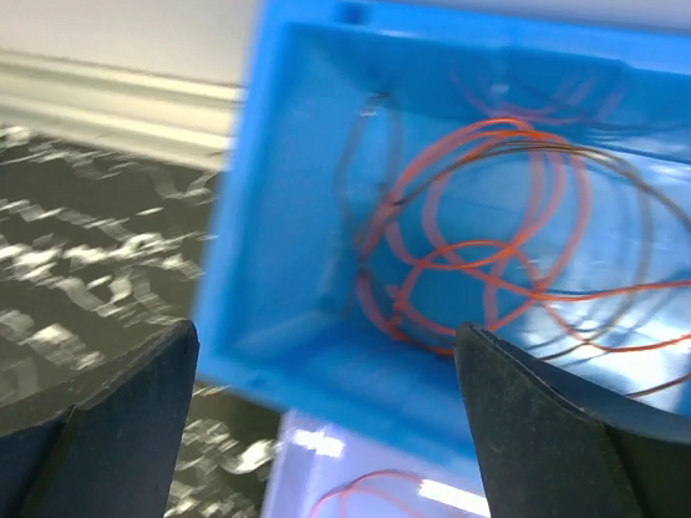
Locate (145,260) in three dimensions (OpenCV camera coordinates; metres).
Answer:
(-0.142, 0.001, 0.340)

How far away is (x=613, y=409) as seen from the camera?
0.271 feet

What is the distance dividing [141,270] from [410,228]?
7.64 inches

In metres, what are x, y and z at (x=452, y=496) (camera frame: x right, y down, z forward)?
(0.061, 0.135, 0.275)

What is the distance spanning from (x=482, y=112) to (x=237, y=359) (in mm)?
166

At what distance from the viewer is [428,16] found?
0.17m

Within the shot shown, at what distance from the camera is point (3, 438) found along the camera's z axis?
62 millimetres

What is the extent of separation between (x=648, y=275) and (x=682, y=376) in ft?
0.17

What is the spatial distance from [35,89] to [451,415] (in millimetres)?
384

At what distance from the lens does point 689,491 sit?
0.05m

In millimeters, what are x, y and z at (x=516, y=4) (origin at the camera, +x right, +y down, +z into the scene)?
(54, -81, 158)

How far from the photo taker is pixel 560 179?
0.827 feet

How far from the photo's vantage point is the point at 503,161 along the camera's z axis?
10.23 inches

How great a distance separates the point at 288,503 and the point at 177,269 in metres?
0.17

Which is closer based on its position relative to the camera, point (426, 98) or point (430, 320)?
point (426, 98)

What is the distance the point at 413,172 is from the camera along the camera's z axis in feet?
0.90

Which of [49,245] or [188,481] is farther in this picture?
[49,245]

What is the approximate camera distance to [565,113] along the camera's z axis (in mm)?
210

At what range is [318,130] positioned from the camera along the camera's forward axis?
230mm

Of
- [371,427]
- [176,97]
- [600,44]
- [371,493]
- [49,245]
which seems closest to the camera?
[600,44]

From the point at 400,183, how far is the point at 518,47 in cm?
12.5

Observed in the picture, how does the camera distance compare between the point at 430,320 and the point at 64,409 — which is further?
the point at 430,320

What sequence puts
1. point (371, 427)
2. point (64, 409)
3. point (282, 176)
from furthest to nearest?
point (282, 176)
point (371, 427)
point (64, 409)
